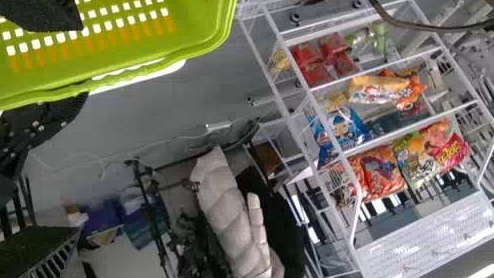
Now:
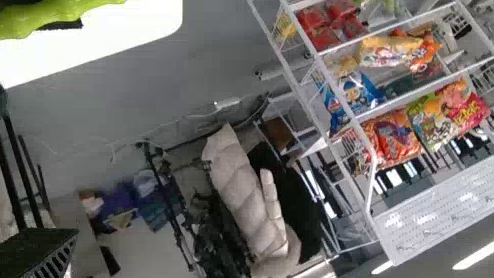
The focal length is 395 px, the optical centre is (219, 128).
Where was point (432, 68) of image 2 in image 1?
[417, 107]
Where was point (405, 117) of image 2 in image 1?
[390, 153]
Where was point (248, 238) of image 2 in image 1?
[232, 261]
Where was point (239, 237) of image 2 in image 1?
[223, 260]
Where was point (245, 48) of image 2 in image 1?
[239, 74]
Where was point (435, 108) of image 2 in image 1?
[419, 146]
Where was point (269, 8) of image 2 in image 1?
[263, 39]
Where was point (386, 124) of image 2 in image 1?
[372, 159]
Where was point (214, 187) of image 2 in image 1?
[201, 209]
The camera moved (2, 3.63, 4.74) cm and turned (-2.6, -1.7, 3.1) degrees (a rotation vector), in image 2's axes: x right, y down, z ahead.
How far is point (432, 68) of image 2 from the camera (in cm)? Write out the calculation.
In image 1: (417, 107)
Lens distortion: small
Corrected for the turn = (417, 107) rotated by (2.6, 1.7, -3.1) degrees = (431, 77)
Parallax in y = 77 − 68 = 9 px, too small to triangulate
Estimated depth ≈ 177.3 cm
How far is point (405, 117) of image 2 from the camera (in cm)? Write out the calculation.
In image 1: (390, 153)
Lens distortion: small
Corrected for the turn = (390, 153) rotated by (2.6, 1.7, -3.1) degrees = (404, 126)
Parallax in y = 126 − 117 = 9 px, too small to triangulate
Estimated depth ≈ 160.5 cm
